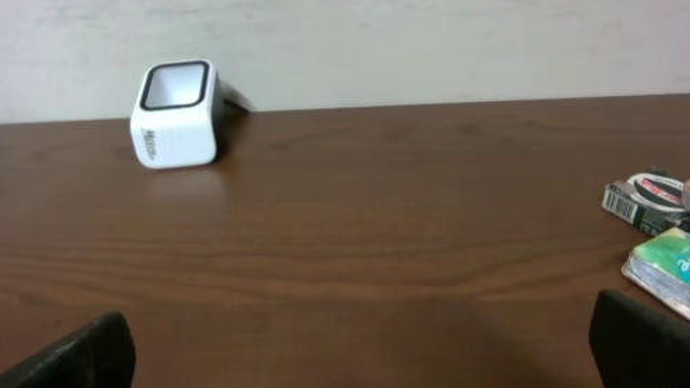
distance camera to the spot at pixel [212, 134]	48.6 cm
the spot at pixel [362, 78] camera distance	58.8 cm
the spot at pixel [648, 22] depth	52.6 cm
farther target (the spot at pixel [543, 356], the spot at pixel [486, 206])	the spot at pixel [486, 206]
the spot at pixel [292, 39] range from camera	56.5 cm
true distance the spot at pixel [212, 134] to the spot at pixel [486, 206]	29.2 cm
